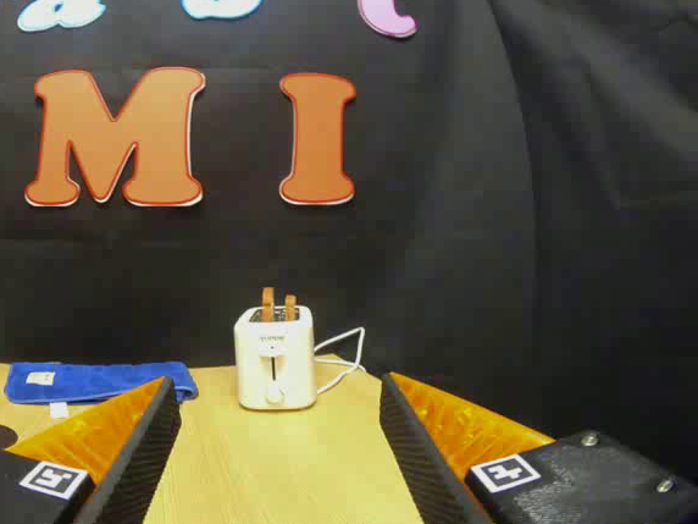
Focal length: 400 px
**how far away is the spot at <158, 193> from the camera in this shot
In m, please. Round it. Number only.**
0.68

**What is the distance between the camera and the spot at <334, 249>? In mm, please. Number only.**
879

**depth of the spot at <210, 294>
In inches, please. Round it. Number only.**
30

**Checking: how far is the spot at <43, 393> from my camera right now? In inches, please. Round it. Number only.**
18

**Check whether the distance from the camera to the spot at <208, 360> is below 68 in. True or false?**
True

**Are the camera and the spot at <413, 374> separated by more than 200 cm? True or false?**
False

